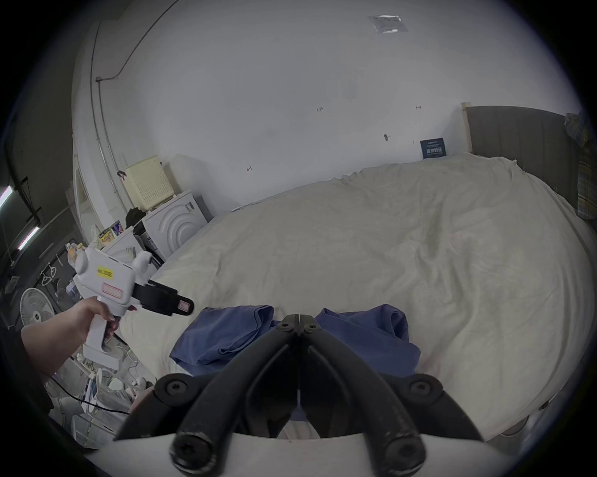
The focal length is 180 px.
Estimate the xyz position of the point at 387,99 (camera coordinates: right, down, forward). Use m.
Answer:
(0.527, -0.825, 0.743)

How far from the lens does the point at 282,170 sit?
1.185 meters

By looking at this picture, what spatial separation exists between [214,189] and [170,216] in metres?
0.468

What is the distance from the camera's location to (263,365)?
0.198 ft

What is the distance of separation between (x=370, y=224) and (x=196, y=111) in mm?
1548

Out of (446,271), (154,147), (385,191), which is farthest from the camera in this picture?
(154,147)

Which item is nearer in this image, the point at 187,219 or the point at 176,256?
the point at 176,256

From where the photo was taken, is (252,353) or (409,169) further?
(409,169)

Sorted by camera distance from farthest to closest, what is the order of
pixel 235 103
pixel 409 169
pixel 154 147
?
pixel 154 147, pixel 235 103, pixel 409 169

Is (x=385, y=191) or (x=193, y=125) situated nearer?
(x=385, y=191)

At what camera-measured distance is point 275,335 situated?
8.3 cm

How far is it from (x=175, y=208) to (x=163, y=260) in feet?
1.376

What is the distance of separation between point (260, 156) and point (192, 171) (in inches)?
29.10

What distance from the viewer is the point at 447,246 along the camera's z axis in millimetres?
274

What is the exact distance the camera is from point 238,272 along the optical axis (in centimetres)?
49.9

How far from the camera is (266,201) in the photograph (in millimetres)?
1133

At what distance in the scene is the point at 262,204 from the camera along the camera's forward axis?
1.108 meters

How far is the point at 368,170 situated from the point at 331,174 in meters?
0.274

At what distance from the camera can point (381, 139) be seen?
2.935ft

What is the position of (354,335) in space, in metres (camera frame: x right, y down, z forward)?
(0.075, 0.128, 0.204)

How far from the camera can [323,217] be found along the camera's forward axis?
0.603 metres

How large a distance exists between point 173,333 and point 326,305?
41.9 cm

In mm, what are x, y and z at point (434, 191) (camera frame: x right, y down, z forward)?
(449, -158, 460)
